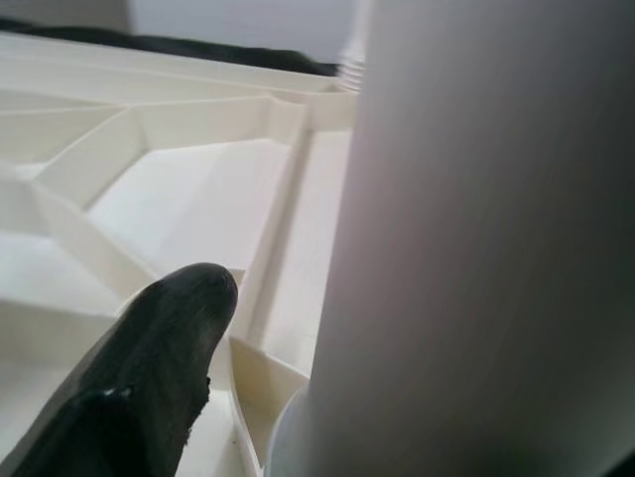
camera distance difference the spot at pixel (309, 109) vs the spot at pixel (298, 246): 9.4 centimeters
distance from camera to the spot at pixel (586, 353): 4.8 centimeters
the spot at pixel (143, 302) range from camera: 7.1 centimeters
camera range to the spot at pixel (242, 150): 25.5 centimeters
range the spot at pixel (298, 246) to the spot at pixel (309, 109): 12.9 centimeters
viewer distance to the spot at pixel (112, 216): 18.3 centimeters
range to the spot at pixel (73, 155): 20.4 centimeters
